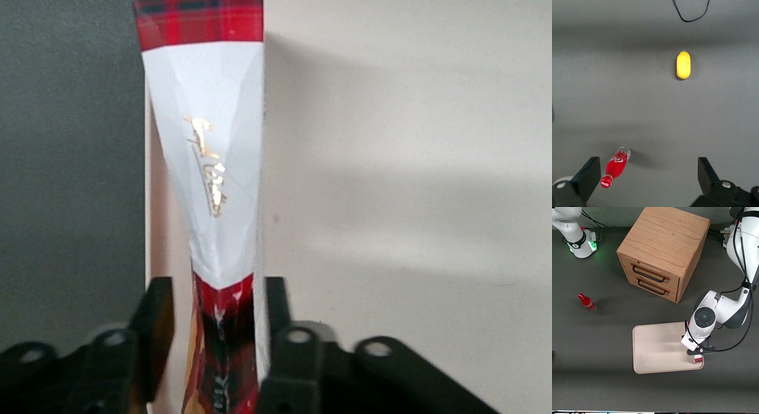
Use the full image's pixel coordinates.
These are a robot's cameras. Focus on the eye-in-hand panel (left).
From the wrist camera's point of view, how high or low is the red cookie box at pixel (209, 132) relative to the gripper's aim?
Offset is 2.4 inches up.
